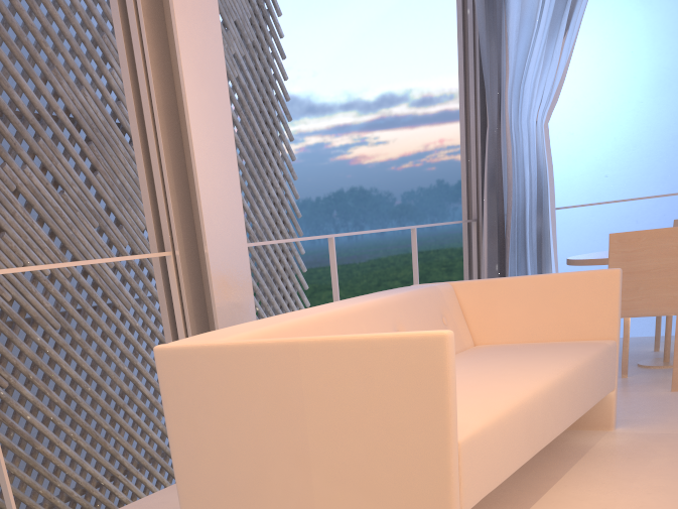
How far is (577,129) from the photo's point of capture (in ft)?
31.6

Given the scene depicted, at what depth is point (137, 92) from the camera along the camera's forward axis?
1981mm

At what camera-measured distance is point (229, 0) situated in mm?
5447

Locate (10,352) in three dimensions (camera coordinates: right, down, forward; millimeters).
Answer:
(-1319, 357, 3413)

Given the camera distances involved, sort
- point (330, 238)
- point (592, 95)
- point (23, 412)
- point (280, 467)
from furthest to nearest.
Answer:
1. point (592, 95)
2. point (23, 412)
3. point (330, 238)
4. point (280, 467)

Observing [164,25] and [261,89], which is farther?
[261,89]

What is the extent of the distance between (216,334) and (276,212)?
4.33 meters

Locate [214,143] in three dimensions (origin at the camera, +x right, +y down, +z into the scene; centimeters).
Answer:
(-26, -21, 196)

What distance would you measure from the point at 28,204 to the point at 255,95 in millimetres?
2146

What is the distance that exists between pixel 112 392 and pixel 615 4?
714cm

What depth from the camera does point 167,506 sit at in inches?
65.3

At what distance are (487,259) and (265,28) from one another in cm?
288

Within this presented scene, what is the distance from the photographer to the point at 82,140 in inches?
160

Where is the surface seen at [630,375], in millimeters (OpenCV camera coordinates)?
(883, 350, 2622)

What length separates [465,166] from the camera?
3591 mm

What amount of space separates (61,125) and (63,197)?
1.07 feet

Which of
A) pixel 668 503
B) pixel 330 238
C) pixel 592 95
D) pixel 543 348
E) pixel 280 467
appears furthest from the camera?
pixel 592 95

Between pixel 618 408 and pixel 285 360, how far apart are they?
126 centimetres

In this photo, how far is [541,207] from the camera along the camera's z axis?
345cm

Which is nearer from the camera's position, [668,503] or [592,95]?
[668,503]

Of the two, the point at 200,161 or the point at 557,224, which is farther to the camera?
the point at 557,224

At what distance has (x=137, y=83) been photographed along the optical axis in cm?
198

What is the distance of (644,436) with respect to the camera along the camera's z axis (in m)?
1.86
